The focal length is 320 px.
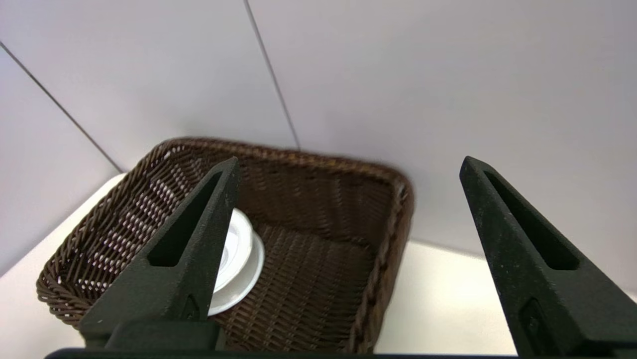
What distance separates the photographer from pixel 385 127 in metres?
0.248

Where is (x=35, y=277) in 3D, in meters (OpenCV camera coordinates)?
(-0.377, 0.127, 0.422)

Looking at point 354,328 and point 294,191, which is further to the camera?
point 294,191

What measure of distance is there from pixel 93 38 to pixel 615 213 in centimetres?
47.1

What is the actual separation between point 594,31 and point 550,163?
0.086 meters

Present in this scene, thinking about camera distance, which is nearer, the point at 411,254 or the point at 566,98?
the point at 566,98

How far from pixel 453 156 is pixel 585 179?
8.2cm

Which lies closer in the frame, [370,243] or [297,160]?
[297,160]

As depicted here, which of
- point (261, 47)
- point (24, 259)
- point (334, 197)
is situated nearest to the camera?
point (261, 47)

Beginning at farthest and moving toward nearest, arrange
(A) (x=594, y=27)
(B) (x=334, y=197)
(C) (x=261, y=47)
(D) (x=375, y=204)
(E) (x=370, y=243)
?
(E) (x=370, y=243), (B) (x=334, y=197), (D) (x=375, y=204), (C) (x=261, y=47), (A) (x=594, y=27)

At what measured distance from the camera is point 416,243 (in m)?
0.343

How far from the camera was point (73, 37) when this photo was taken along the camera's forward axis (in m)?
0.332

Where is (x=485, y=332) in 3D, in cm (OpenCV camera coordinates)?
(13.9, 12.8, 27.1)

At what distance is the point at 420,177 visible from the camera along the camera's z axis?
27.0cm

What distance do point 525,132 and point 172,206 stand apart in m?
0.360

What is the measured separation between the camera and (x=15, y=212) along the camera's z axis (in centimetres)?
44.7

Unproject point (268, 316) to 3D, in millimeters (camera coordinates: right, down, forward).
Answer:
(-51, 130, 310)

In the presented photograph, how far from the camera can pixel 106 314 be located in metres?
0.063

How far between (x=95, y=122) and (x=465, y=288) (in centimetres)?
52.7

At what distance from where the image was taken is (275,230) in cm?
38.4

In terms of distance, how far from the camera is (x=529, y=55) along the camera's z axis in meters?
0.170

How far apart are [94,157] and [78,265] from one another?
0.954 feet

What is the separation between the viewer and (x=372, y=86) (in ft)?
0.739
